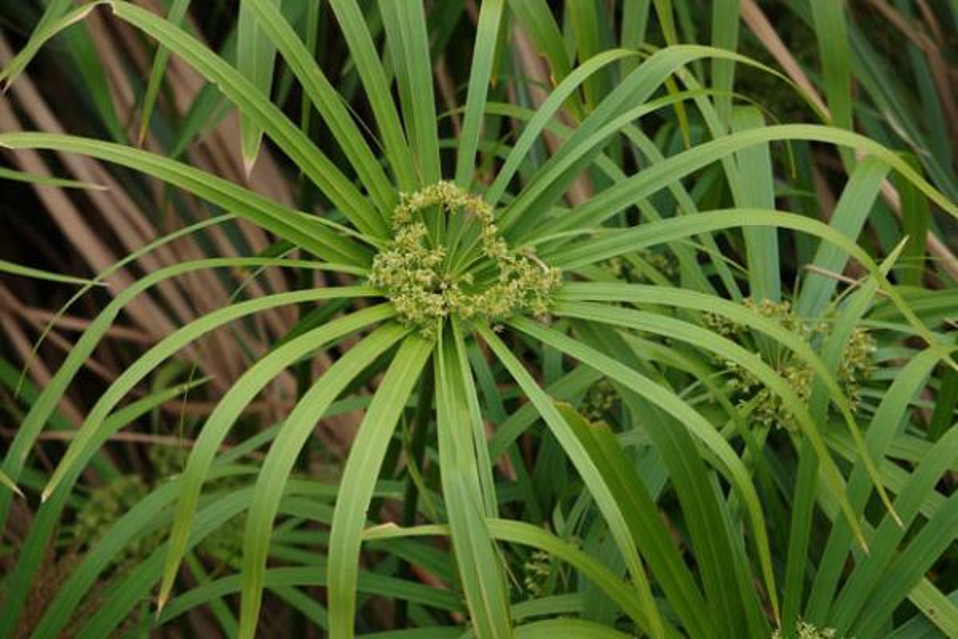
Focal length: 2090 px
**Estimate the yellow-green floret near (447, 275)'s real width, not how big it looks in the image.
A. 12.7cm
B. 8.0cm**
B. 8.0cm

**How far back from the lens is the yellow-green floret near (447, 275)?
A. 53.9cm
B. 98.8cm**
B. 98.8cm

